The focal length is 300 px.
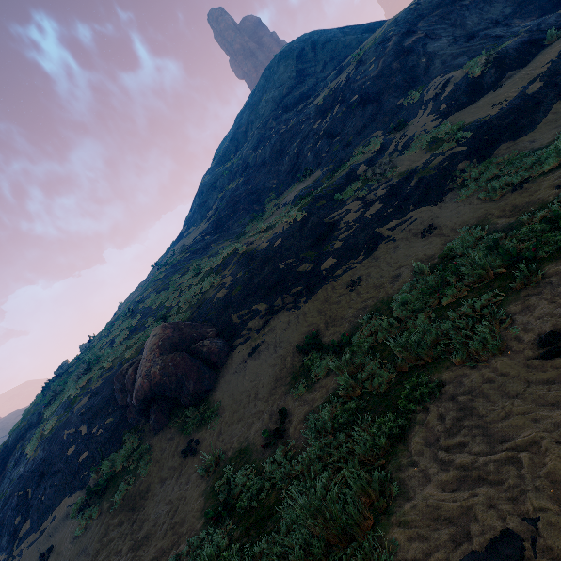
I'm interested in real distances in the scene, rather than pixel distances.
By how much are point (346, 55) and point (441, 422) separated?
3797cm

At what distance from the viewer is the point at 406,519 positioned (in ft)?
7.73

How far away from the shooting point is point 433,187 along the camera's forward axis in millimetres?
11126

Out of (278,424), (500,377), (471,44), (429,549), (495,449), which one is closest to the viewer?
(429,549)

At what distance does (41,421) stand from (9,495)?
4.79 metres

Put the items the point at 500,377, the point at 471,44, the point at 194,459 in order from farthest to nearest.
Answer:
the point at 471,44 > the point at 194,459 > the point at 500,377

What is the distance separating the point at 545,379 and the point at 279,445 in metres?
4.32

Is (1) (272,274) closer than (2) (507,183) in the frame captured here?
No

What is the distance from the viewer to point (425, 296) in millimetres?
6253

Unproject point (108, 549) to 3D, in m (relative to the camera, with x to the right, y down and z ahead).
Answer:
(-4.13, 6.46, 7.06)

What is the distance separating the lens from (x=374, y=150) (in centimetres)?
1639

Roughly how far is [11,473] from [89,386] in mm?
6255

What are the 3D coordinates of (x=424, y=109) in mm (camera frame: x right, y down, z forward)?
(7378, -8784, 15780)

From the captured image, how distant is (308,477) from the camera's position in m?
3.79

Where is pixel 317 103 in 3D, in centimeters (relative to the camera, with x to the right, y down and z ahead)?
(318, -1523, 2623)

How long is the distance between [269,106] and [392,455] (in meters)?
37.8

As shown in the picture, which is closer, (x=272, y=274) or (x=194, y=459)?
(x=194, y=459)

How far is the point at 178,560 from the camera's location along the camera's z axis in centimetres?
454

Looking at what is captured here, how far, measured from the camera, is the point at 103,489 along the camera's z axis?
9530mm

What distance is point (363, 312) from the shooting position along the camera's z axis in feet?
26.2

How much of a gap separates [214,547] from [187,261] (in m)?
21.4

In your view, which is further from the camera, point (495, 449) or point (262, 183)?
point (262, 183)

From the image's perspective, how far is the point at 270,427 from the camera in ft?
21.3
